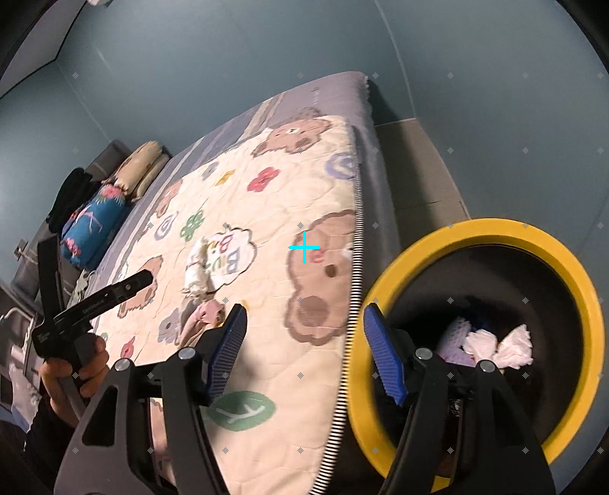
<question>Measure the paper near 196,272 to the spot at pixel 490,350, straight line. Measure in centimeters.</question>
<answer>Approx. 48.9 cm.</answer>
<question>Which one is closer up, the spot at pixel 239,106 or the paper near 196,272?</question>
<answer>The paper near 196,272.</answer>
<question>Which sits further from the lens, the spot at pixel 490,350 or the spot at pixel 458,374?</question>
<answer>The spot at pixel 490,350.</answer>
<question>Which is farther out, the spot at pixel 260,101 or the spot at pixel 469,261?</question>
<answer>The spot at pixel 260,101.</answer>
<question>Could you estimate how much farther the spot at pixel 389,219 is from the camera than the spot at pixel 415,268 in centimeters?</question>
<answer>Approx. 20.1 cm.</answer>
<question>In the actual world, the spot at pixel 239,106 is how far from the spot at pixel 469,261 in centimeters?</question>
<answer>Approx. 178.0 cm.</answer>
